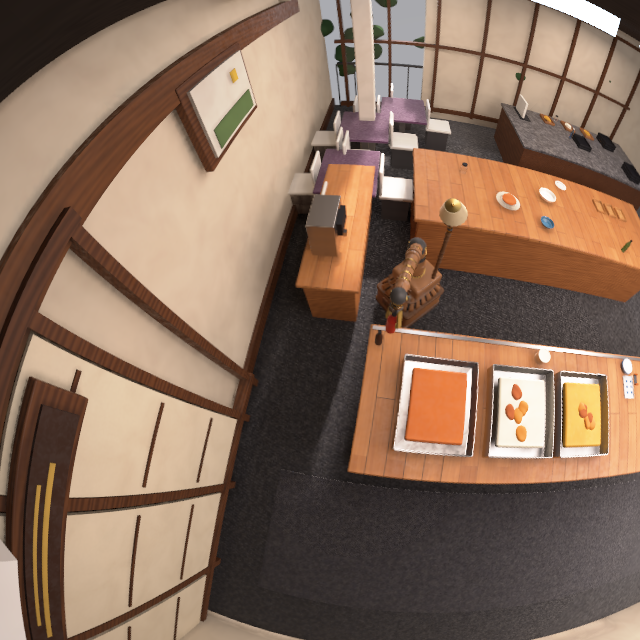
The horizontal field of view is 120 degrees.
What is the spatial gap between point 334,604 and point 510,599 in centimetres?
193.3

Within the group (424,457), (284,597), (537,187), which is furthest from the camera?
(537,187)

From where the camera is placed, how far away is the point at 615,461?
62.23 inches

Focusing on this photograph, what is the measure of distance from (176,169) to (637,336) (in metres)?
5.838

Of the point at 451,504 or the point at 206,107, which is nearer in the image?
the point at 206,107

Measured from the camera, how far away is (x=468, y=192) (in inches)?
114.15

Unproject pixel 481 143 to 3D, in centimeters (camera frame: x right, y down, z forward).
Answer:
(309.9, -338.6, 462.6)

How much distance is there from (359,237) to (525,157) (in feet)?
10.894

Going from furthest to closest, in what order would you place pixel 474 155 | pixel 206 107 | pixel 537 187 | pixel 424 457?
pixel 474 155, pixel 537 187, pixel 424 457, pixel 206 107

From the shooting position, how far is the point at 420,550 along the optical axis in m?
2.307

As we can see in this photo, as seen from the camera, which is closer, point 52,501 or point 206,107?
point 52,501

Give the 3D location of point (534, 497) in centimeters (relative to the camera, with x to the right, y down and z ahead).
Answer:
(228.4, 189.0, 230.7)

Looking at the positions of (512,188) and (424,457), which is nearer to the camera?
(424,457)

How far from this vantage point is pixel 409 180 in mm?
3690

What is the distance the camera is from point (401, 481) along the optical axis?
8.732ft

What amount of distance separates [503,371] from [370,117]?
4056mm

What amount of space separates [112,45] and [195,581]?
3.974 m

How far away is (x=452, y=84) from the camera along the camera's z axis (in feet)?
14.006

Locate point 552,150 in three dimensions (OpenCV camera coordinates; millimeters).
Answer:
(3606, -2629, 3260)

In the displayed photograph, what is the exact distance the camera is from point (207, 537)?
2221mm

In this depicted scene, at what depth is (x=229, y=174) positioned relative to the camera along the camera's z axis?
7.637 ft

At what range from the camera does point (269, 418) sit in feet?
10.150

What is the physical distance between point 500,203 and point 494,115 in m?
3.782
